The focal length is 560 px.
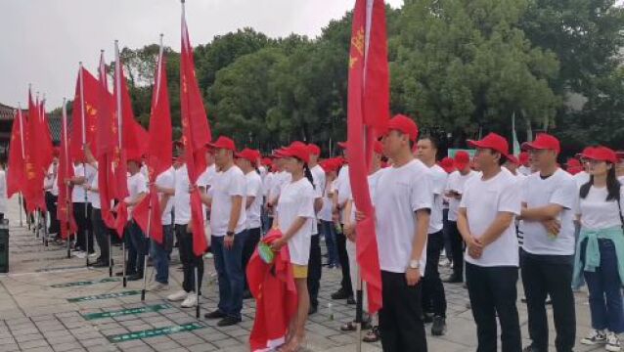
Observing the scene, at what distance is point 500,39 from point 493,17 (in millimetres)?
1504

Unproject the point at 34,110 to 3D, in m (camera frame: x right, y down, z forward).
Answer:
(-6.33, -1.48, 12.80)

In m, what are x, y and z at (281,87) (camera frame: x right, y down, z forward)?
(-1.95, -5.61, 35.56)

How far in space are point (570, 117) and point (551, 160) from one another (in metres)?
28.8

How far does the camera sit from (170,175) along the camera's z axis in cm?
827

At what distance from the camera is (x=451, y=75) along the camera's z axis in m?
25.2

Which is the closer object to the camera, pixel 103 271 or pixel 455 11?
pixel 103 271

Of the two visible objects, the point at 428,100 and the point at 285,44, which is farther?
the point at 285,44

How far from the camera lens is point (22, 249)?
13125mm

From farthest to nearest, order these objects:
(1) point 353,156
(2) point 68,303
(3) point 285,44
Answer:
(3) point 285,44, (2) point 68,303, (1) point 353,156

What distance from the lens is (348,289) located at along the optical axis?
310 inches

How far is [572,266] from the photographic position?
199 inches

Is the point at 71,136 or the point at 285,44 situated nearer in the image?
the point at 71,136

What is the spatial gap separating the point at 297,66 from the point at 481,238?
1250 inches

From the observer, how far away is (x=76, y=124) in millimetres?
10695

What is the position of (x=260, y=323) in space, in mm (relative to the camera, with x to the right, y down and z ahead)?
(-515, 1477, 5629)

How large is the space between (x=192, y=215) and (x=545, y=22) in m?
27.0

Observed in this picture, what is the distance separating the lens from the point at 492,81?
81.8 ft

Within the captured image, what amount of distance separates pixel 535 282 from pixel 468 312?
212 cm

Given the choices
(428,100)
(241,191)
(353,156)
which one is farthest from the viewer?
(428,100)

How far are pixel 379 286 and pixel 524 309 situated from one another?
423cm

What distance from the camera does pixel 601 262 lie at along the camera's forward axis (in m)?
5.81

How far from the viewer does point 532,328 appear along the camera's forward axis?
5223 millimetres
